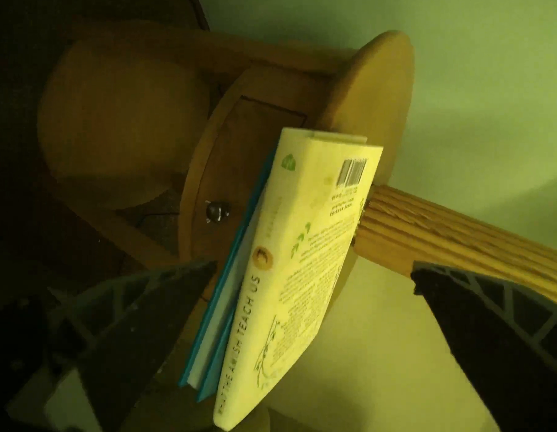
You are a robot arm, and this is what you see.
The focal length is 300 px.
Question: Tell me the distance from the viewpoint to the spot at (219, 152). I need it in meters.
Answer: 0.28

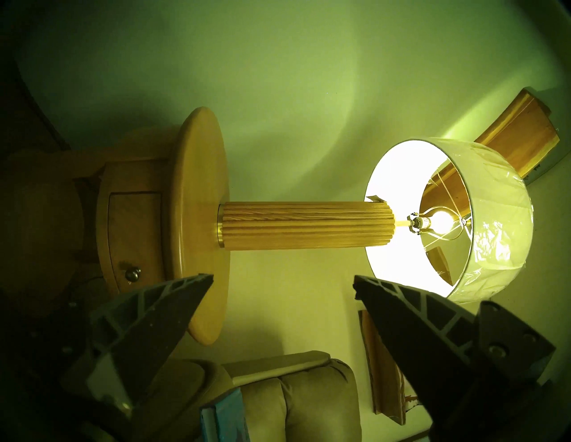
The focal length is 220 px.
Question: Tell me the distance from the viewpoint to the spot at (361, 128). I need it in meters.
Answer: 0.71

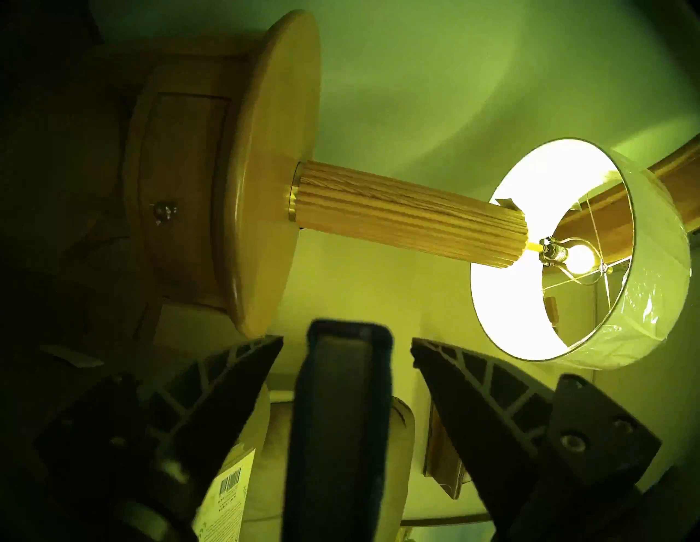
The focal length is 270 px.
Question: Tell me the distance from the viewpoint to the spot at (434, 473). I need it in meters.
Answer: 1.11

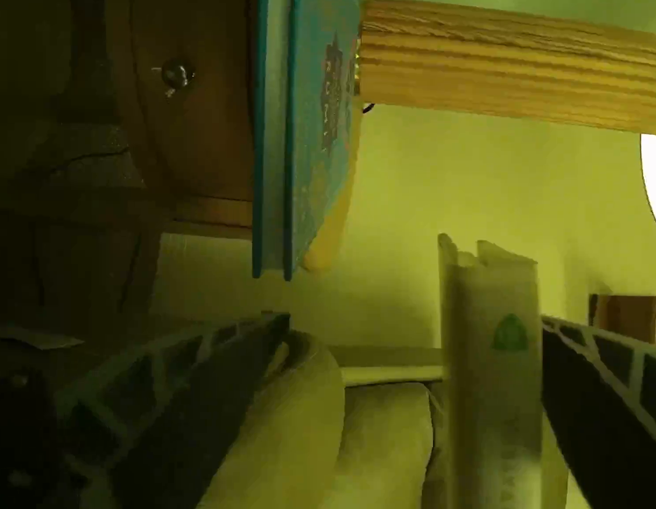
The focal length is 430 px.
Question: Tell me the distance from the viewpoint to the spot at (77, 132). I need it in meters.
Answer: 0.80

